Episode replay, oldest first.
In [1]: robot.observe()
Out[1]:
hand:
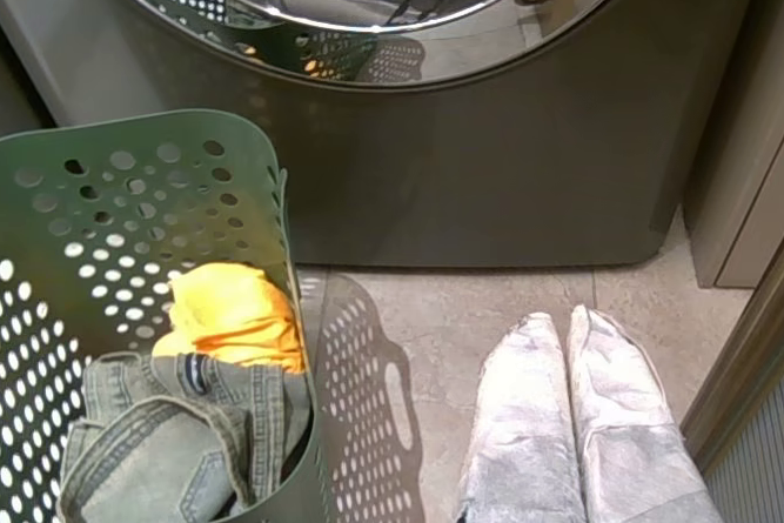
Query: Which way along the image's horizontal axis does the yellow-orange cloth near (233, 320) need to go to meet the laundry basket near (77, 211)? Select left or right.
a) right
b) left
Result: b
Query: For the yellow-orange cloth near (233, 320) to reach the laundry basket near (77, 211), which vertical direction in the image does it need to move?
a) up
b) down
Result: a
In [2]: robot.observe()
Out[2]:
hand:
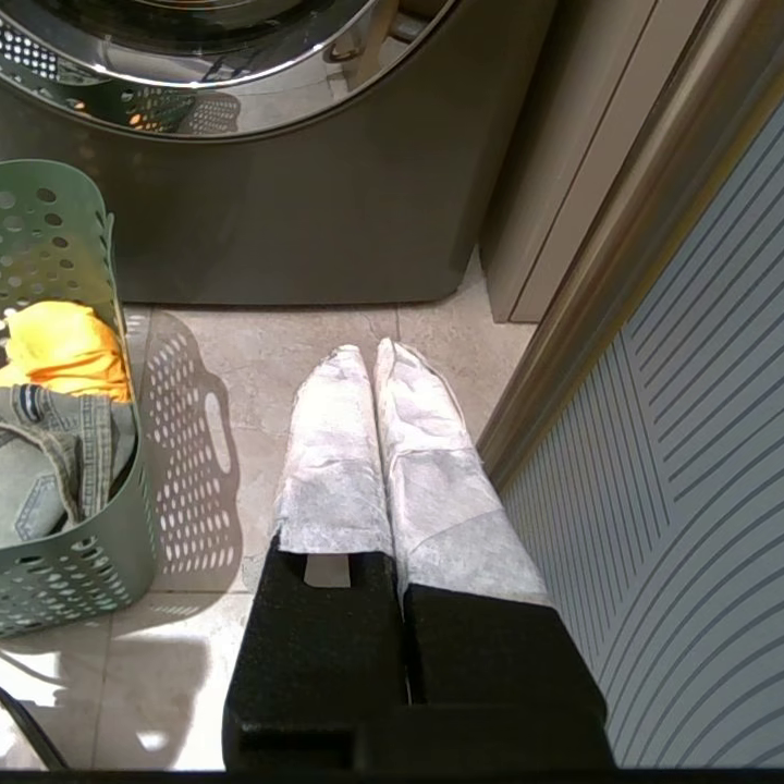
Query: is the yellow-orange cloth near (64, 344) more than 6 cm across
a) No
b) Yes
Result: b
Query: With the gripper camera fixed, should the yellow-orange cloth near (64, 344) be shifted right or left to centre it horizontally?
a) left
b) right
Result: b
